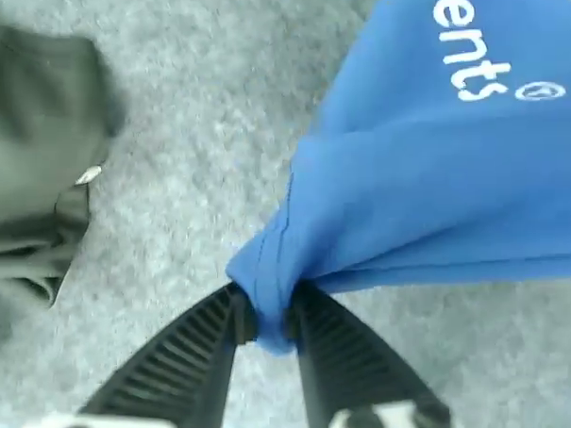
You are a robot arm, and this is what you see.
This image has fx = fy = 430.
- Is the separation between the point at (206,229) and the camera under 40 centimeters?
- Yes
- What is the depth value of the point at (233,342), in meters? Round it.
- The camera is 0.12 meters from the point at (233,342).
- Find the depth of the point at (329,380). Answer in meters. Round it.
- 0.09 meters from the camera.
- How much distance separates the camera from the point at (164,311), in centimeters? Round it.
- The camera is 24 centimeters from the point at (164,311).
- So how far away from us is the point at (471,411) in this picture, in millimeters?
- It's about 248 millimeters away.
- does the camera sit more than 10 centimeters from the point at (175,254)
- Yes
